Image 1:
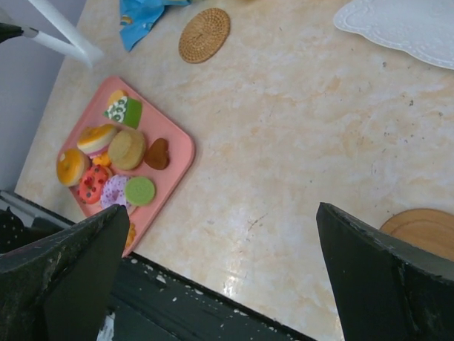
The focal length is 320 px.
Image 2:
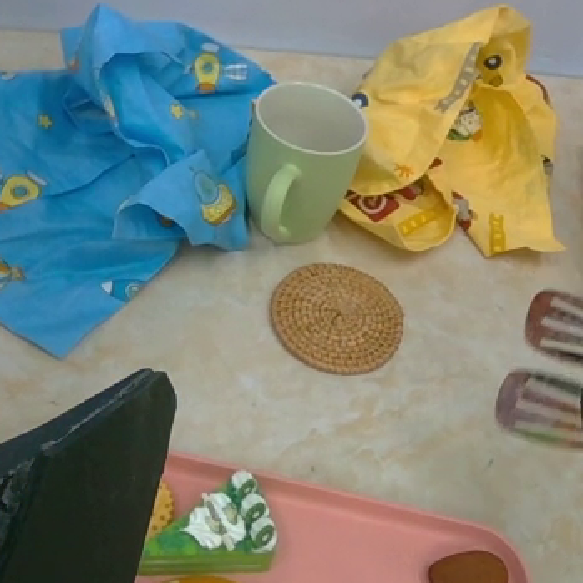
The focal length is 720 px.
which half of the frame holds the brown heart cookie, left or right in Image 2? Right
